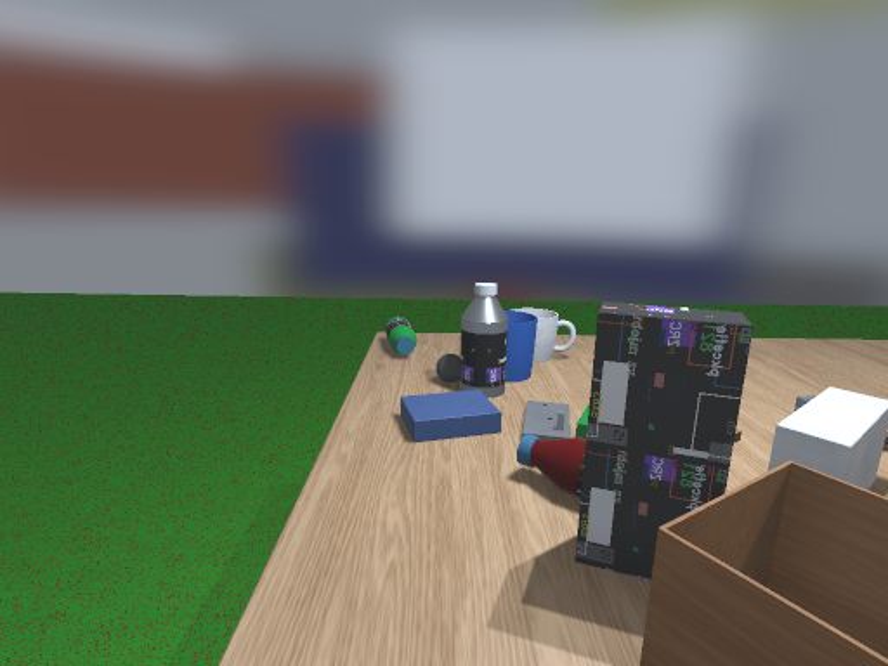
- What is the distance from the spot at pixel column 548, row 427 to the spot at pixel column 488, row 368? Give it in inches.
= 5.3
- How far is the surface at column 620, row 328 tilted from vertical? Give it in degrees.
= 0
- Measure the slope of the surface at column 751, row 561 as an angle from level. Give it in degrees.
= 90
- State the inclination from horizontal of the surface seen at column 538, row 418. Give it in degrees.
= 0
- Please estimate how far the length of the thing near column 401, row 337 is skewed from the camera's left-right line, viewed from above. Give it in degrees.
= 79
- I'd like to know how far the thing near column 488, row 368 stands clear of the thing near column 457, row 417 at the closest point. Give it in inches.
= 1.4
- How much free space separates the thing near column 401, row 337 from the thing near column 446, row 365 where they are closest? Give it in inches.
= 3.9
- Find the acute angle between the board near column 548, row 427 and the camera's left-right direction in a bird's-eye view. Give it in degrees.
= 78
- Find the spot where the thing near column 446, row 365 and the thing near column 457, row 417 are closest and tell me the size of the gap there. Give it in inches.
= 3.3
